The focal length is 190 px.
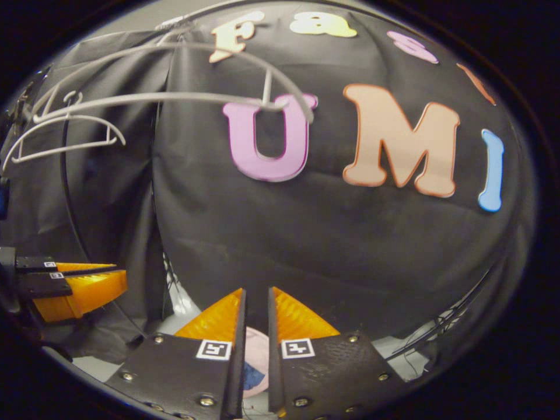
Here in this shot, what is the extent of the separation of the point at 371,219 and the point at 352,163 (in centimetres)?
18.1

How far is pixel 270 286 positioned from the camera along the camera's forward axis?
57.6cm

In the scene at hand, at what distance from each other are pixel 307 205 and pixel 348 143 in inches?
8.98

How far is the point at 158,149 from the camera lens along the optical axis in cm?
60.4

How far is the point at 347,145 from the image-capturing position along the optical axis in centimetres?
43.1

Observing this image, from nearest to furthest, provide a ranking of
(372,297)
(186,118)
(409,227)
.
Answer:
1. (409,227)
2. (372,297)
3. (186,118)

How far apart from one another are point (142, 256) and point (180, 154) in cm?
48.3

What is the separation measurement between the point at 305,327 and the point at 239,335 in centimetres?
3.7

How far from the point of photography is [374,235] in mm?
476

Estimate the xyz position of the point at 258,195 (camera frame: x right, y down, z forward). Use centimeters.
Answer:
(-6.8, -5.1, 57.5)

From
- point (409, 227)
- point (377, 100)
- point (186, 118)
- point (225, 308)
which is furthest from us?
point (186, 118)

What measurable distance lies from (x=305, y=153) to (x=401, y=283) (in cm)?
54.2

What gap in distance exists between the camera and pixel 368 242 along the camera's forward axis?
48.3 cm

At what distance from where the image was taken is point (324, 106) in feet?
1.346

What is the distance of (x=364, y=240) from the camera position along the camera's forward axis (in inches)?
19.17

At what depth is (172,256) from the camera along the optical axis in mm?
648

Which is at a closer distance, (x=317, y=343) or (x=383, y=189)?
(x=317, y=343)

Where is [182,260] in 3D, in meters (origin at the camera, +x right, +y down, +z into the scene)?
(-0.378, 0.227, 0.634)

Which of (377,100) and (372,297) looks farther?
(372,297)

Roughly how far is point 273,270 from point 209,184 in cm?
39.4

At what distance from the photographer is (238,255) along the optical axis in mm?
587

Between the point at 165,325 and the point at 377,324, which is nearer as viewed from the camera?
the point at 377,324

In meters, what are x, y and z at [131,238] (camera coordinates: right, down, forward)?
(-0.574, 0.124, 0.546)
